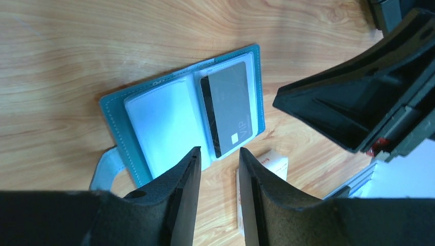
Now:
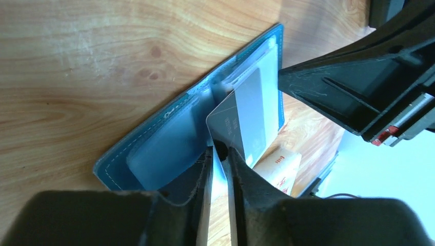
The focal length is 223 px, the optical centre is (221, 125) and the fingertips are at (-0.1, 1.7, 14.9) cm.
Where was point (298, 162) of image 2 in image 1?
[285, 164]
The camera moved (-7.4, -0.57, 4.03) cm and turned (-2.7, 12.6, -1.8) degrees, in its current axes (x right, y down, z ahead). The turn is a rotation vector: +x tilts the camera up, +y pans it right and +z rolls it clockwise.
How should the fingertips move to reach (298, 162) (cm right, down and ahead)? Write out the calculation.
Match in image 1: (285, 164)
Lens distortion: small
Without the rotation = (285, 164) rotated by (2.7, -12.6, 1.8) degrees = (233, 153)
Parallax in x = 233 - 298 = -65 px
Pixels from centre = 233 - 221 = 12 px
Depth = (focal length * move right - pixels from centre * move ahead) / parallax = (223 * (-7.4) - 12 * 4.03) / (-65) = (-1650.2 - 48.36) / (-65) = -1698.56 / (-65) = 26.1 cm
Right of the camera = (x - centre x) * depth / focal length = (298 - 221) * 26.1 / 223 = 9.0 cm
Down from the camera = (y - centre y) * depth / focal length = (162 - 125) * 26.1 / 223 = 4.3 cm
Offset = (right, down, depth) - fingertips = (9.0, 4.3, 26.1) - (-0.1, 1.7, 14.9) = (9.1, 2.6, 11.2) cm
Between the fingers? no
